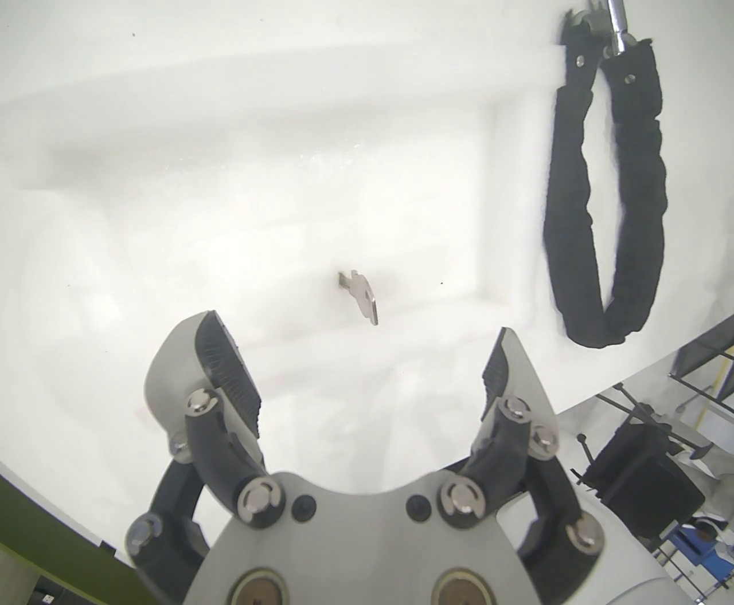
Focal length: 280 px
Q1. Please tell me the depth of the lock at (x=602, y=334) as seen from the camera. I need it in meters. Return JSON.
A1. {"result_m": 0.243}

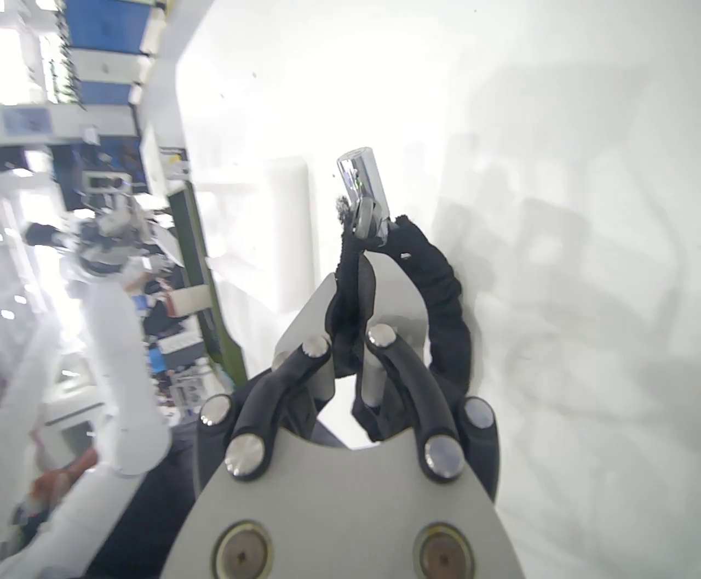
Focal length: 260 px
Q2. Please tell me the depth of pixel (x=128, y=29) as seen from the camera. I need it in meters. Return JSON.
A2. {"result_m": 2.637}

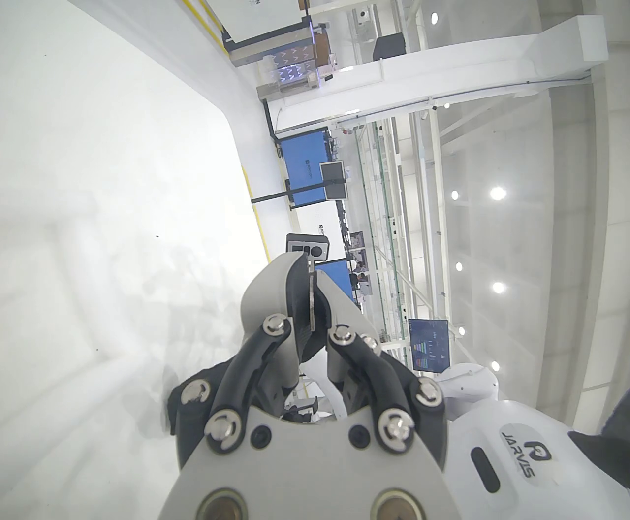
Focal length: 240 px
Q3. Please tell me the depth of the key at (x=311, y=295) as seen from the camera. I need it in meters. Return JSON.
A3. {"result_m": 0.125}

